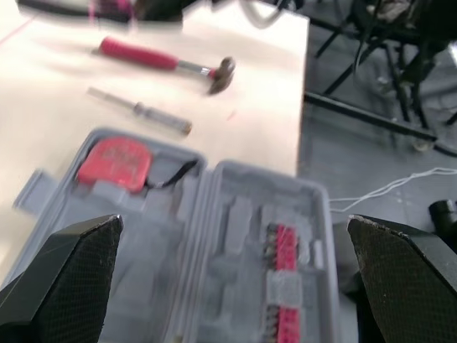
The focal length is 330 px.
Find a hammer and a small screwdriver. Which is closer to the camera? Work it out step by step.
Hammer: pixel (220, 75), depth ≈ 43.6 cm
Small screwdriver: pixel (150, 113), depth ≈ 37.6 cm
Compare the depths: 37.6 < 43.6
Answer: small screwdriver
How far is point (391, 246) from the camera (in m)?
0.077
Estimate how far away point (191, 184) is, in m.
0.315
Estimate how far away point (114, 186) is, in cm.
29.6
